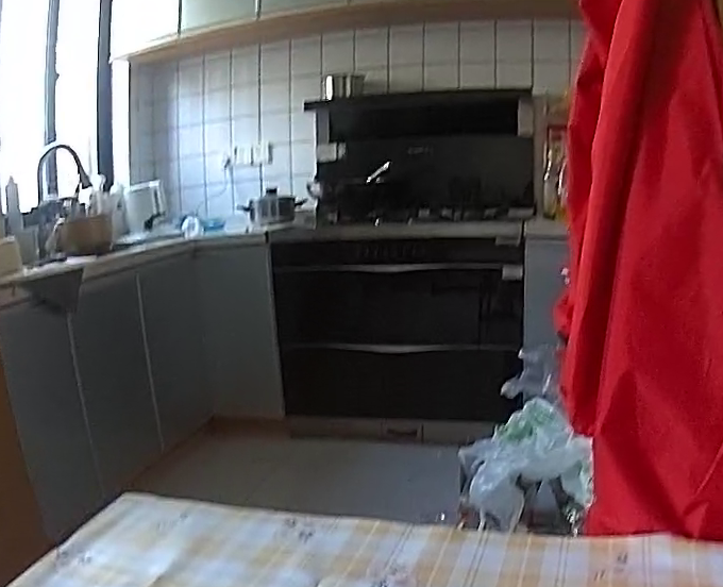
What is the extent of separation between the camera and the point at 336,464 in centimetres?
220.0

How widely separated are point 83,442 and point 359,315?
1041 millimetres

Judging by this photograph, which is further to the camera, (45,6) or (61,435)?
(45,6)

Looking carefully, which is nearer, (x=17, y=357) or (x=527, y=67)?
(x=17, y=357)

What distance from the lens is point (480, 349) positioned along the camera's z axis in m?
2.212

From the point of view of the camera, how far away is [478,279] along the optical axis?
7.120ft

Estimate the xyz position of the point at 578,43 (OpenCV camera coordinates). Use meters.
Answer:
(0.821, -1.063, 2.454)

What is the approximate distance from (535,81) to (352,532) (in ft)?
7.185

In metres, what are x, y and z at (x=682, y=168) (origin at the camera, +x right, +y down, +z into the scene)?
(0.342, -0.152, 0.655)

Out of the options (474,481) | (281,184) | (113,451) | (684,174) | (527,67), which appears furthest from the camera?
(281,184)

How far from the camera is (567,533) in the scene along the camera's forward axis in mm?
1390

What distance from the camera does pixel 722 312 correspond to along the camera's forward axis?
25.06 inches

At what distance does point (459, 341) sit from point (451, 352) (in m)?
0.050

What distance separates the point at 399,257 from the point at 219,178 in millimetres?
1209

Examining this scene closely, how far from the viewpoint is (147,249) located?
2162 mm

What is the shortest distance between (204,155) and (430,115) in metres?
1.110

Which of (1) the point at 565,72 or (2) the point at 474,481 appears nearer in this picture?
(2) the point at 474,481

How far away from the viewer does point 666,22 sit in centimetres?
65.6

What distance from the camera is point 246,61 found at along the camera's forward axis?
2908 mm

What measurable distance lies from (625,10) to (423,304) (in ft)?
5.331

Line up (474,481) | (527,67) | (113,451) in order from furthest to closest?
(527,67)
(113,451)
(474,481)

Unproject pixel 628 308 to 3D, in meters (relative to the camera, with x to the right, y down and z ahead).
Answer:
(0.298, 0.011, 0.696)

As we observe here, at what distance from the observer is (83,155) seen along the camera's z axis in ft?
9.281
